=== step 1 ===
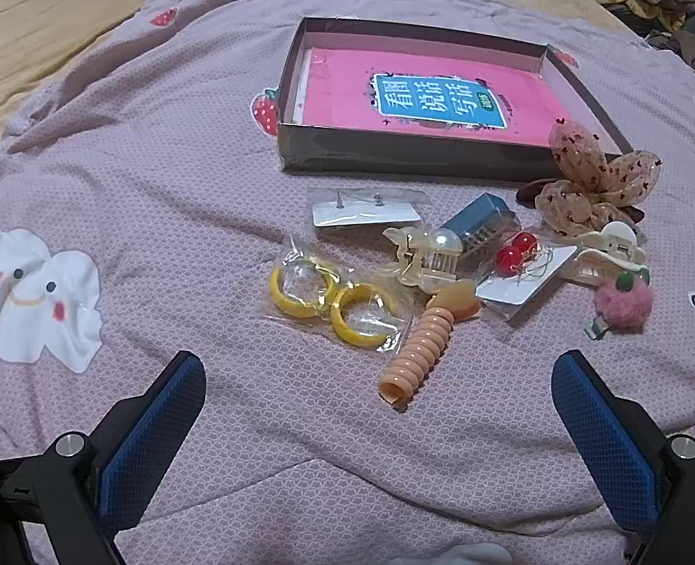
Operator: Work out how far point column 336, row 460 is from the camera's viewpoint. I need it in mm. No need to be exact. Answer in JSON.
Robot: {"answer_mm": 188}
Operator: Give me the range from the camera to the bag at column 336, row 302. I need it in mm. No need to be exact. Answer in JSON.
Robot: {"answer_mm": 235}
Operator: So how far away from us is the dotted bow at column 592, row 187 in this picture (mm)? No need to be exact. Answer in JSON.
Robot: {"answer_mm": 253}
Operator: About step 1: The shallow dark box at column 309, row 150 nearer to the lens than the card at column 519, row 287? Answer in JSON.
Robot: {"answer": false}
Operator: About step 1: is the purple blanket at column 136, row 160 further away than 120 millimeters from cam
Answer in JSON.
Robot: {"answer": true}
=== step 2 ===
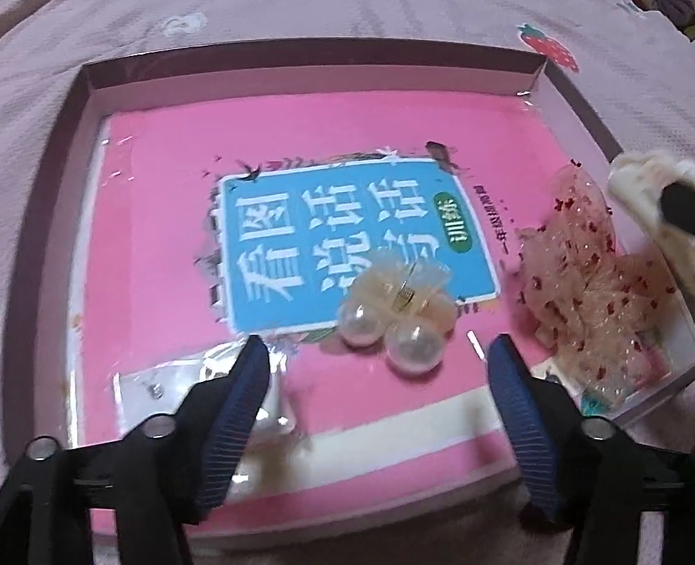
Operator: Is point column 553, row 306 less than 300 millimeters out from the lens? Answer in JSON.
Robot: {"answer": true}
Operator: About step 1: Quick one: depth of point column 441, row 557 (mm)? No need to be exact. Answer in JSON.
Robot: {"answer_mm": 178}
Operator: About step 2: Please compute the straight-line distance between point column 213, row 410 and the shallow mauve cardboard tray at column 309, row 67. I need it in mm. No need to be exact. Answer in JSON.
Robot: {"answer_mm": 205}
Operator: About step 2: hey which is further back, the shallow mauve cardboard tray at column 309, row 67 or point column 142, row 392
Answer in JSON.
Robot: {"answer": "shallow mauve cardboard tray at column 309, row 67"}
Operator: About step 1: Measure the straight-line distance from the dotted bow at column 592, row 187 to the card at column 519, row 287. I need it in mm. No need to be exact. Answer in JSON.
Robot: {"answer_mm": 97}
